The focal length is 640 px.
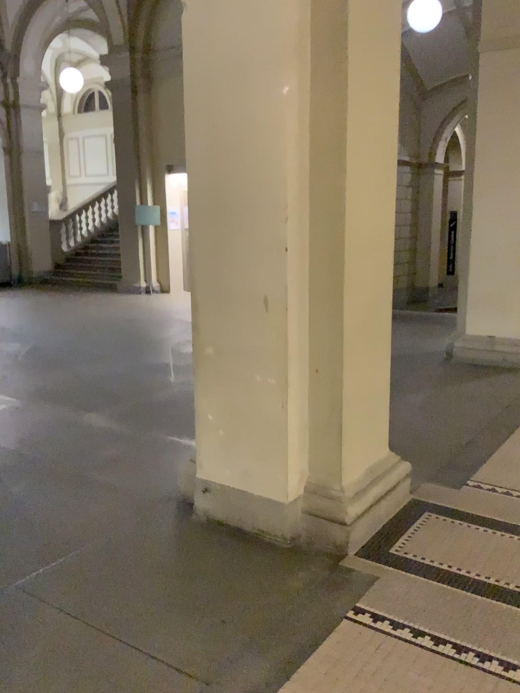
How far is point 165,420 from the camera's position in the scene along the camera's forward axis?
4.85m

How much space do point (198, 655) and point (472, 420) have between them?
306 cm

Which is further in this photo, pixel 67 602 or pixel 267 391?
pixel 267 391

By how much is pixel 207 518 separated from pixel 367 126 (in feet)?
6.77

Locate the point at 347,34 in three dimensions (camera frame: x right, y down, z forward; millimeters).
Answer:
(376, -1347, 2734)

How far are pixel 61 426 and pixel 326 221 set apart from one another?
9.18 feet

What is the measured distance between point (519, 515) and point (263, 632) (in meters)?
1.57

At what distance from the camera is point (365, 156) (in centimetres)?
289

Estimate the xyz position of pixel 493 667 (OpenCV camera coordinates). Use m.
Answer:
(0.79, 1.09, 2.16)

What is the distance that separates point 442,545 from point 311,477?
0.68 metres

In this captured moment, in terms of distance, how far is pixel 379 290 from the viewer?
10.1 ft

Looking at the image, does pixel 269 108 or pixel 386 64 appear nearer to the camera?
pixel 269 108

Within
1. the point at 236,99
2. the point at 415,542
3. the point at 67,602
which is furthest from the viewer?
the point at 415,542

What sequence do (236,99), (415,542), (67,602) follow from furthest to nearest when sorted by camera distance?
(415,542), (236,99), (67,602)

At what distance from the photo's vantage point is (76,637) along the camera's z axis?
2362 mm

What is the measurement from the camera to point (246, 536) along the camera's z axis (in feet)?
10.1

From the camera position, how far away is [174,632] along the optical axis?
2.38 meters

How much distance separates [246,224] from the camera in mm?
2846

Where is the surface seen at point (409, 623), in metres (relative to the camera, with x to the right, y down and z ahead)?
(0.56, 1.04, 2.39)

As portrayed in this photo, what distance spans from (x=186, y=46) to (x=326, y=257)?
113 centimetres

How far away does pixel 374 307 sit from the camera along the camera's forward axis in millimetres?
3072

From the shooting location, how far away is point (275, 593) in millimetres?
2610
